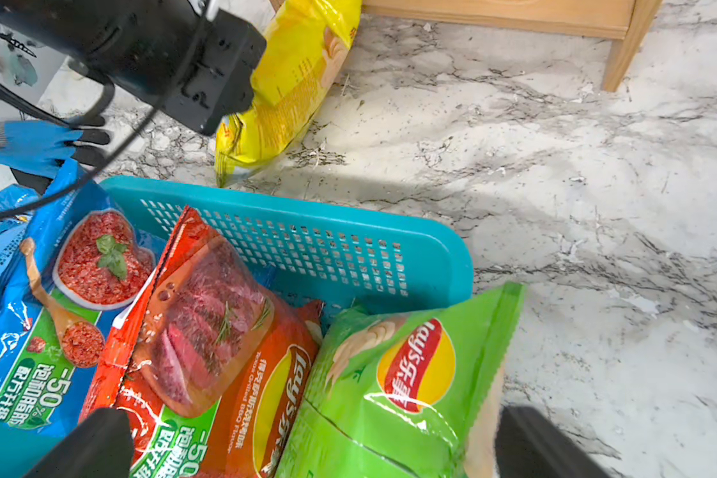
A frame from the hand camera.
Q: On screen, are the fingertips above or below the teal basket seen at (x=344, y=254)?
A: Below
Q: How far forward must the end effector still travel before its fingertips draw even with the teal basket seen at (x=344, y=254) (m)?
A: 0.225 meters
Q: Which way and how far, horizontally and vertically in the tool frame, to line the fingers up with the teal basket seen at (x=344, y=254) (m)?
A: Right: 0.031 meters, down: 0.107 meters
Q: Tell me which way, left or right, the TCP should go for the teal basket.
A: Right
